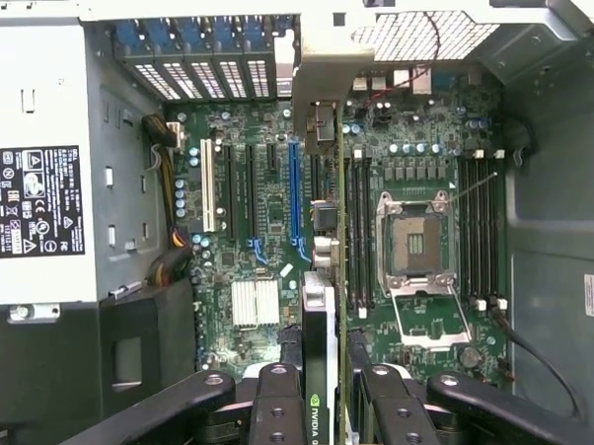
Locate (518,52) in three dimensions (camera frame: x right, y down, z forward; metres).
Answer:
(0.167, -0.128, 0.289)

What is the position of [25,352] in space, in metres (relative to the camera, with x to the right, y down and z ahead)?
(-0.160, 0.077, 0.227)

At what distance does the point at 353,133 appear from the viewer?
37.3 cm

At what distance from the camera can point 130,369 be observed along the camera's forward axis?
24.6 cm

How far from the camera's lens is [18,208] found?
0.226m

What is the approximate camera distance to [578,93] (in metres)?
0.282

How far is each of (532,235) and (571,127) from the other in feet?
0.326

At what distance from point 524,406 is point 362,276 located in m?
0.289

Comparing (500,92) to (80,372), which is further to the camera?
(500,92)

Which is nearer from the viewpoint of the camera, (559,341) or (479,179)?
(559,341)

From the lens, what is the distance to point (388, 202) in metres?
0.375

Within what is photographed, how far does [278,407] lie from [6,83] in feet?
0.817

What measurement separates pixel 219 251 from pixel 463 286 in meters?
0.239

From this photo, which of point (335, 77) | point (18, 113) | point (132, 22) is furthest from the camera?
point (132, 22)

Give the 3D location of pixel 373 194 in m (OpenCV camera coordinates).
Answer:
(0.074, -0.027, 0.376)

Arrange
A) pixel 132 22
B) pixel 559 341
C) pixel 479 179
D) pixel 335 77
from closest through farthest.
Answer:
pixel 335 77, pixel 132 22, pixel 559 341, pixel 479 179

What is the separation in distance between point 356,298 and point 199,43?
25.6cm

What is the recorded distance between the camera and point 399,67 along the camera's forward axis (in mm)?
348

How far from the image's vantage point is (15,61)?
0.225 meters

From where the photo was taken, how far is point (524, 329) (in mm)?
358

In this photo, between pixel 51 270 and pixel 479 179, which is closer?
pixel 51 270

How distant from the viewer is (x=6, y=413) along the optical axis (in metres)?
0.228

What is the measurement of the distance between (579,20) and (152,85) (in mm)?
304
